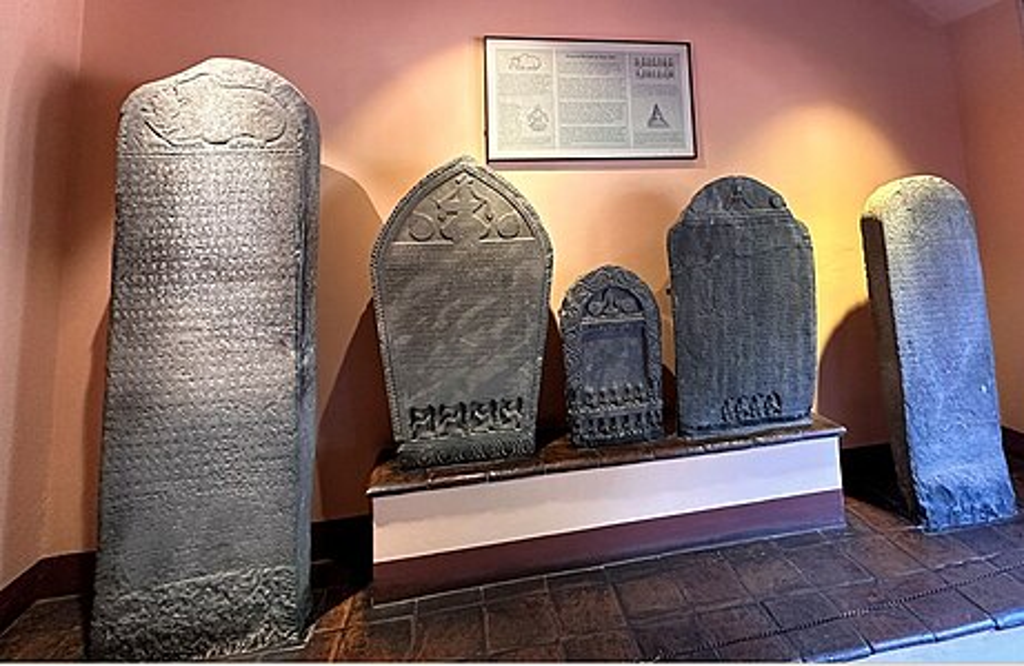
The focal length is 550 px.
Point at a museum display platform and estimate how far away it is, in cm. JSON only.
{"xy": [596, 505], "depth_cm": 236.6}
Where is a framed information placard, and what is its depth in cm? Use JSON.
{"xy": [587, 101], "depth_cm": 279.6}
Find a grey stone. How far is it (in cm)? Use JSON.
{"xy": [934, 354], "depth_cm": 256.7}
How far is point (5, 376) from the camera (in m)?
2.084
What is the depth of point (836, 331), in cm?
307.5
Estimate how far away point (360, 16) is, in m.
2.672
